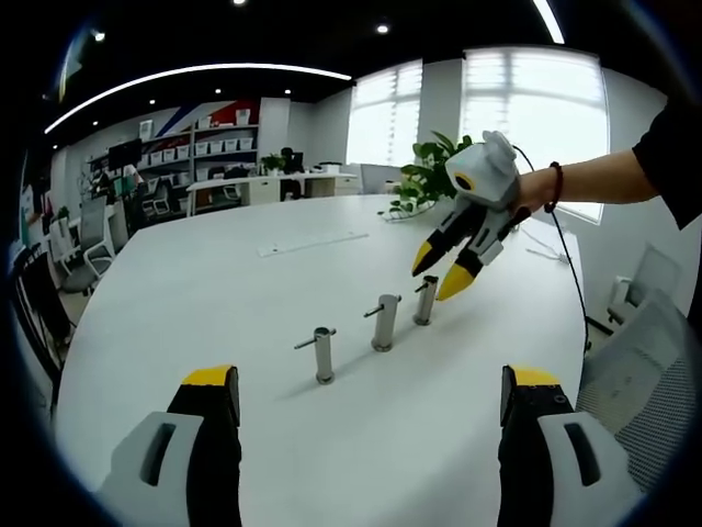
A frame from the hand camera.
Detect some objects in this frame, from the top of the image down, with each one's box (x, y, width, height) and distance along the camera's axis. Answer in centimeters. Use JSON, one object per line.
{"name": "white storage box", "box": [236, 109, 14, 16], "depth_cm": 395.6}
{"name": "green potted plant", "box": [378, 131, 95, 89], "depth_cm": 82.7}
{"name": "white storage box", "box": [238, 137, 15, 13], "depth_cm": 423.1}
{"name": "green potted plant", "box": [261, 154, 24, 22], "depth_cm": 305.0}
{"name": "white office desk", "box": [186, 172, 175, 44], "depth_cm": 265.0}

